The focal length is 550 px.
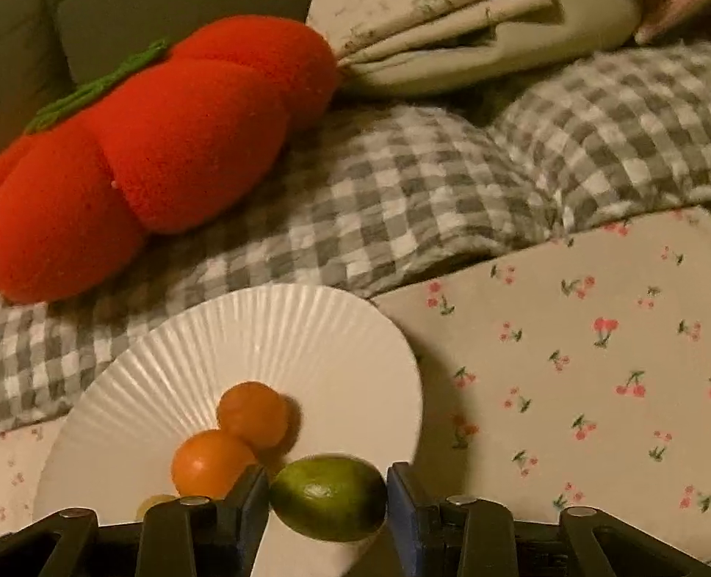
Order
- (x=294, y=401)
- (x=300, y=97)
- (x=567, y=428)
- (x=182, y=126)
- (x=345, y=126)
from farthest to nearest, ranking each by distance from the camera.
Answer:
(x=345, y=126)
(x=300, y=97)
(x=182, y=126)
(x=294, y=401)
(x=567, y=428)

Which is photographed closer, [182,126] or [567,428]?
[567,428]

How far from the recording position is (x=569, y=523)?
83 millimetres

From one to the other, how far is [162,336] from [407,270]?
15.2cm

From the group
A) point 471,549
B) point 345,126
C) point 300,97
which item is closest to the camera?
point 471,549

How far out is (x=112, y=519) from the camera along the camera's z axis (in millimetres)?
247

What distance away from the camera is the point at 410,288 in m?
0.30

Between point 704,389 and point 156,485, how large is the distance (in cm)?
27.7

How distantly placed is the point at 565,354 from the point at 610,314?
33 mm

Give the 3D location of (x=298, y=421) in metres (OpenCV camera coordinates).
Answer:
(-0.028, 0.067, 0.269)

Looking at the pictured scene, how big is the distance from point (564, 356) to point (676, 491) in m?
0.09

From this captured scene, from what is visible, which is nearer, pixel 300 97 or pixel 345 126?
pixel 300 97

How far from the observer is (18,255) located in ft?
1.03

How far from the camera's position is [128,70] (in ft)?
1.24

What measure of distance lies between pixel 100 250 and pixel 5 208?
8.4 centimetres

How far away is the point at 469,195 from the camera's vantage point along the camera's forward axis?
0.33 m

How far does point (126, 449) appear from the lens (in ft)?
0.92

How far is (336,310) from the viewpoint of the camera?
28.3 cm

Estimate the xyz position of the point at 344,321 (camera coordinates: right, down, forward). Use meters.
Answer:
(-0.005, 0.017, 0.277)

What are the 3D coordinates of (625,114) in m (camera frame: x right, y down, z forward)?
(0.180, -0.120, 0.324)

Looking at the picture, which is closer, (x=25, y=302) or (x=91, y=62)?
(x=25, y=302)

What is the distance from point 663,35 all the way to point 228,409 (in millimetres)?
445

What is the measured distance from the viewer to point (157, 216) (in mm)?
331
